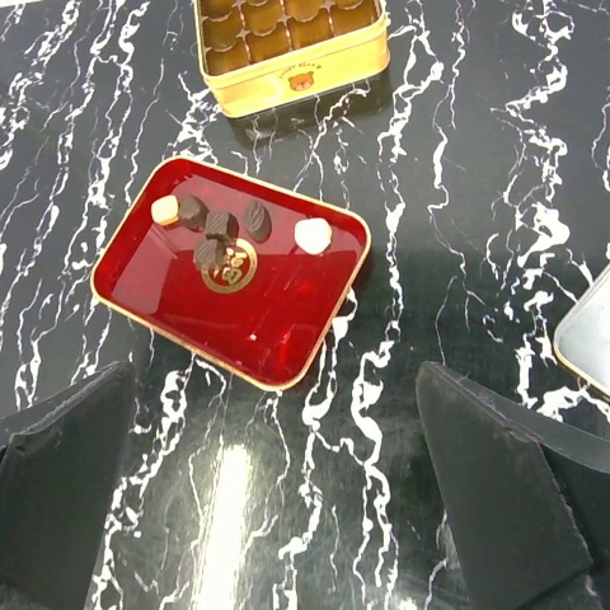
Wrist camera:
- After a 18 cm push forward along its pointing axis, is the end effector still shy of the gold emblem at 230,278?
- yes
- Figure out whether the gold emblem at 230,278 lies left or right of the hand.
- I'm going with left.
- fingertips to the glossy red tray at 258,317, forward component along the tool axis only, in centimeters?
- About 20.0 cm along the axis.
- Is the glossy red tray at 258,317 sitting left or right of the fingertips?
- Left!
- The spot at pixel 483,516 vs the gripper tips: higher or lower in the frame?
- In the frame, the spot at pixel 483,516 appears lower than the gripper tips.
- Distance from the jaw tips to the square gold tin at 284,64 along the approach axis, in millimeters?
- Still 397 mm.
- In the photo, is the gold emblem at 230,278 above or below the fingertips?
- In the photo, the gold emblem at 230,278 is above the fingertips.
